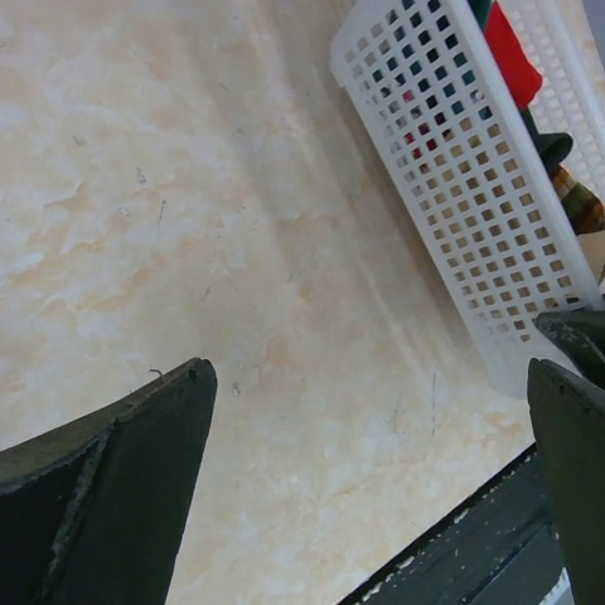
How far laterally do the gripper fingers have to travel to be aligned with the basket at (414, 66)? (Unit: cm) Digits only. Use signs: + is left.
-2.6

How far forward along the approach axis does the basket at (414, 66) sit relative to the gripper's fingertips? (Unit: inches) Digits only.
9.1

